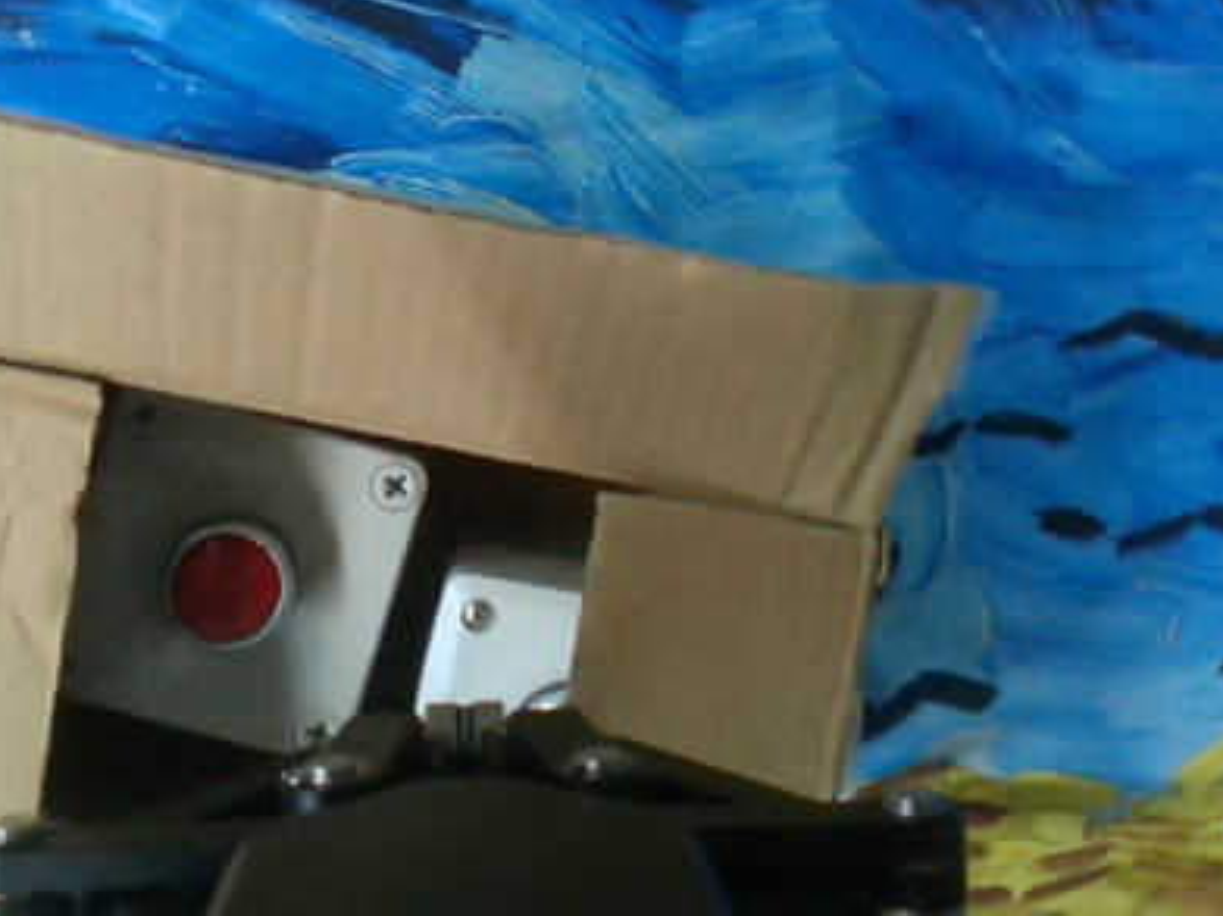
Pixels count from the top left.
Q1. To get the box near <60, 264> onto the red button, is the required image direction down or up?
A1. Down

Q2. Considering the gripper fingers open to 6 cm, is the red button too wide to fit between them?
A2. No

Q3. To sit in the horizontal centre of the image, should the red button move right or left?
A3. Right

